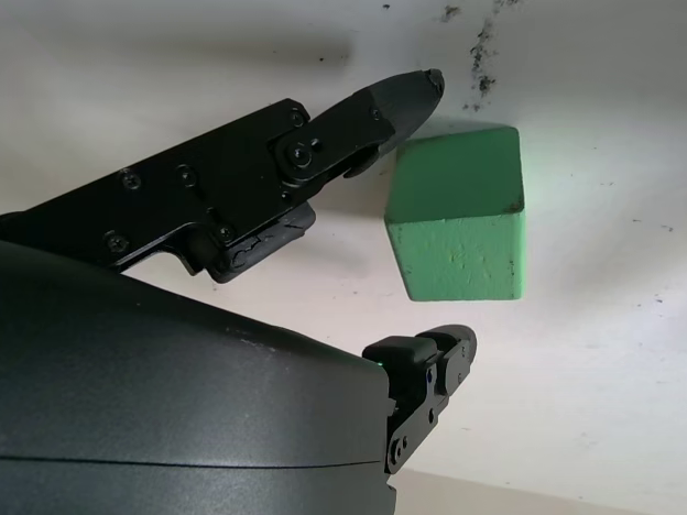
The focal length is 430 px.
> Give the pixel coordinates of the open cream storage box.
I can't spot any open cream storage box.
> Where along the depth axis is the spot at [405, 59], counting from the camera?
Approximately 15.3 cm
> Tell which is farther away: the block or the spot at [13, 33].
The spot at [13, 33]
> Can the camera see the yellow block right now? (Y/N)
N
